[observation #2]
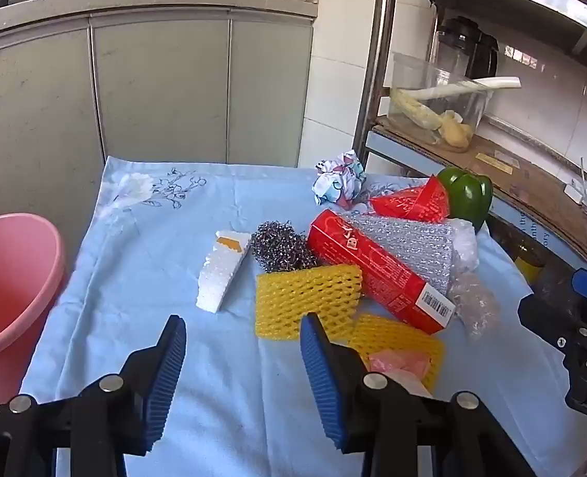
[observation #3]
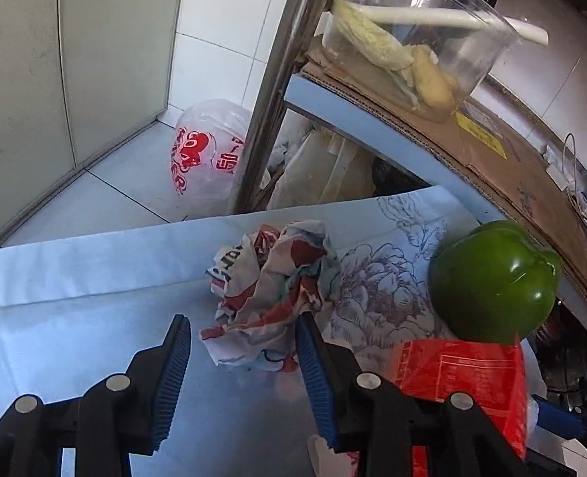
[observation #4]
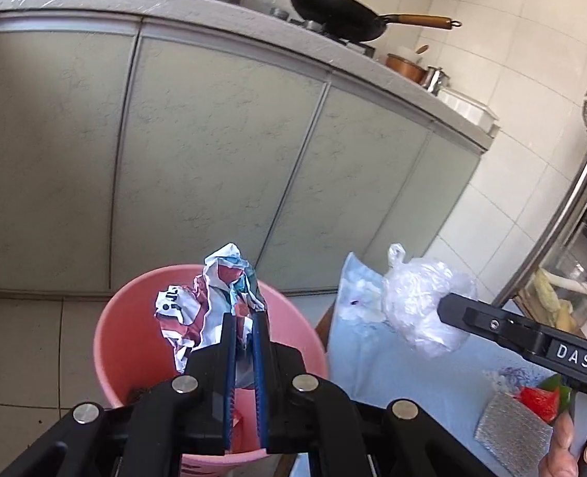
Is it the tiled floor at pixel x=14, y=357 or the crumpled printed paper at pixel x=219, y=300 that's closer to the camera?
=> the crumpled printed paper
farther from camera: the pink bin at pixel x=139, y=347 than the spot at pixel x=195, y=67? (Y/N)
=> N
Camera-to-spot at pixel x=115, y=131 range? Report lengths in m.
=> around 0.497 m
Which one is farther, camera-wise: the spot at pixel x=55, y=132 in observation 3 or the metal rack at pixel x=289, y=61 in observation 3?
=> the spot at pixel x=55, y=132 in observation 3
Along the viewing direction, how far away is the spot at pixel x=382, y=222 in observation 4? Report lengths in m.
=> around 1.006 m
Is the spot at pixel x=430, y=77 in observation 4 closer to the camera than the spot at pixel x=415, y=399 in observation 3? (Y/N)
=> N
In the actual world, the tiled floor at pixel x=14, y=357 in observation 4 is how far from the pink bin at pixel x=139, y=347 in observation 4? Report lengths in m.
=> around 0.512 m
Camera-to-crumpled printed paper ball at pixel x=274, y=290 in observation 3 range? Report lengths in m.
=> around 0.117 m
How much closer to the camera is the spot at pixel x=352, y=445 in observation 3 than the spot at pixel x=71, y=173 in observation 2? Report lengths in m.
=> 0.540 m
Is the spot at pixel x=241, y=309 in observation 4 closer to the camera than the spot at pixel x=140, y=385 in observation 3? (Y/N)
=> N
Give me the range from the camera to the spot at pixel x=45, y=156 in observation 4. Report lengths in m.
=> around 0.453 m
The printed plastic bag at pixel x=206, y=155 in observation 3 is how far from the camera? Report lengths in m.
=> around 0.677 m
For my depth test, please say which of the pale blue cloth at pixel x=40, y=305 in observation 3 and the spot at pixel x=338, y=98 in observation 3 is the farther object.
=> the spot at pixel x=338, y=98 in observation 3
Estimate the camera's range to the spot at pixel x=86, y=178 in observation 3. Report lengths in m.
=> around 0.702 m
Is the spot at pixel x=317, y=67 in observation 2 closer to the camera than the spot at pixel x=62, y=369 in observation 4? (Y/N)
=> N
